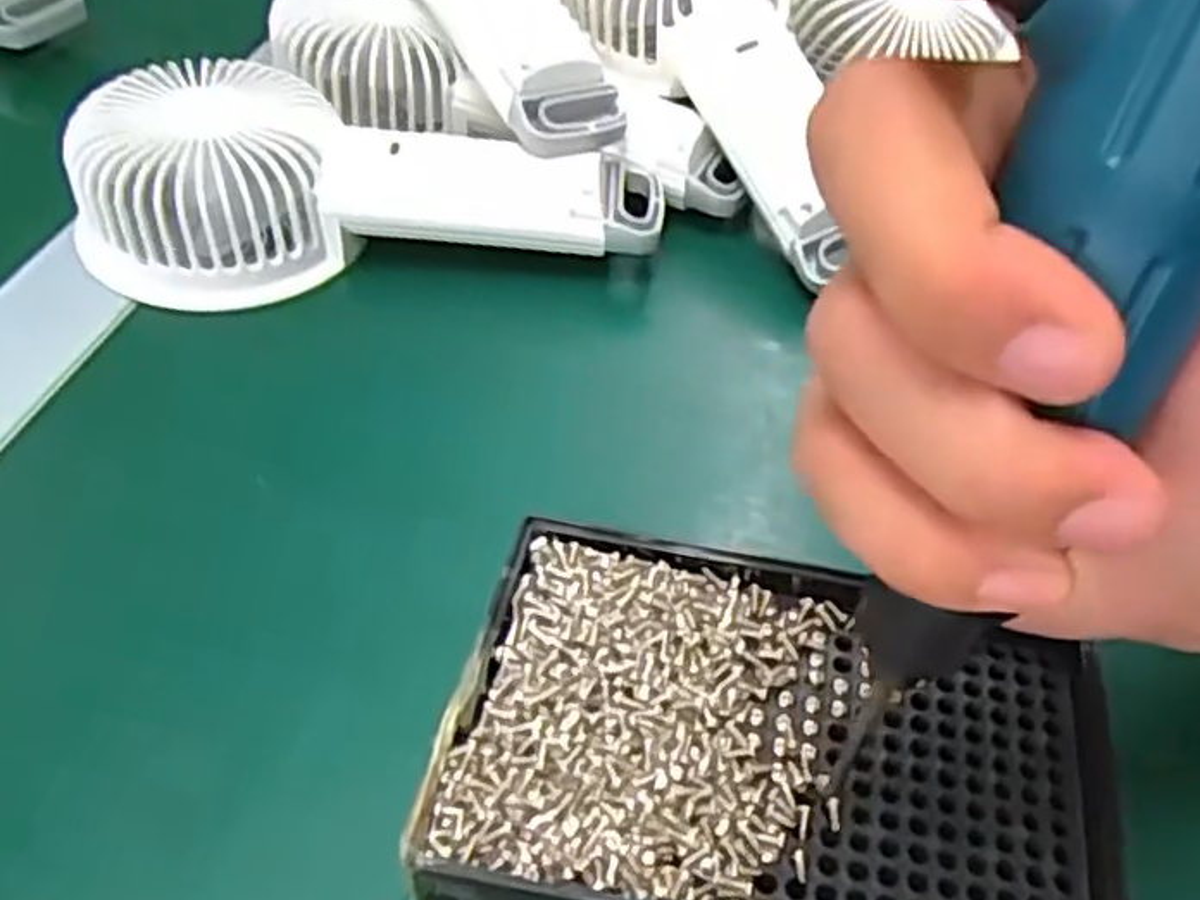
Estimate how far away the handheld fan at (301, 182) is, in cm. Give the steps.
Opposite edges: (74, 246), (647, 167)
Real size ≈ 18.6 cm
Size in the image = sqrt((647 - 74)^2 + (246 - 167)^2) = 578 px
Focal length ≈ 1060 px
Distance from the camera = focal length * real size / size in the image = 1060 * 18.6 / 578 = 34.1 cm
